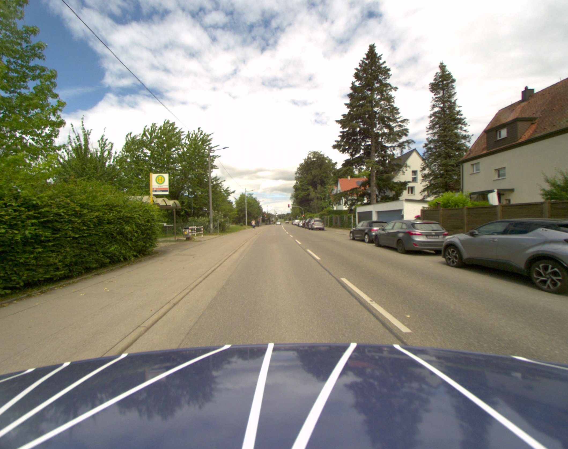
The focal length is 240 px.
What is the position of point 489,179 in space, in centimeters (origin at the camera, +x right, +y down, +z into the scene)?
(1728, -385, 2163)

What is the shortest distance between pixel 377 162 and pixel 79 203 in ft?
118

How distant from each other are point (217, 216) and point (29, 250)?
22.0m

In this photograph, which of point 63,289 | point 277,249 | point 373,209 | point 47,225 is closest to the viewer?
point 47,225

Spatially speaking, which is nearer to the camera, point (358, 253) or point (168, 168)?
point (358, 253)

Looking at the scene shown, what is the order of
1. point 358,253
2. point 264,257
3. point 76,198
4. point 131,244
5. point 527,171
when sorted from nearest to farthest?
point 76,198
point 131,244
point 264,257
point 358,253
point 527,171

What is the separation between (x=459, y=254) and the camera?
768 centimetres

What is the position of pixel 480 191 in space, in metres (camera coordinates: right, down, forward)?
(17.24, -2.90, 22.43)

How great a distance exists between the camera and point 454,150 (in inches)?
1155

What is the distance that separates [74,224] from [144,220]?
10.1 ft

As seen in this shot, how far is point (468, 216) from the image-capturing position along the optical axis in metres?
13.1

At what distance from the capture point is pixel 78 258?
5986 millimetres

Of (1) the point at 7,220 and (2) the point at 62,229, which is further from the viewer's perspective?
(2) the point at 62,229

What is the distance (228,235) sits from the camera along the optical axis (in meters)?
24.0

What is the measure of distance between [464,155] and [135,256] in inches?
1307

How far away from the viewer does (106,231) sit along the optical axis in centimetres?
674

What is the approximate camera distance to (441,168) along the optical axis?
28678 millimetres

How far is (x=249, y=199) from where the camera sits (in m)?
58.1

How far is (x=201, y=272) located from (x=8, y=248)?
431cm

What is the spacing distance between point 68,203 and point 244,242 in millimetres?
11989

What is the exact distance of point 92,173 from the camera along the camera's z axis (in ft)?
46.5

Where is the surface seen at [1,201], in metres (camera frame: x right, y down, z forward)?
(-5.39, -0.44, 4.36)
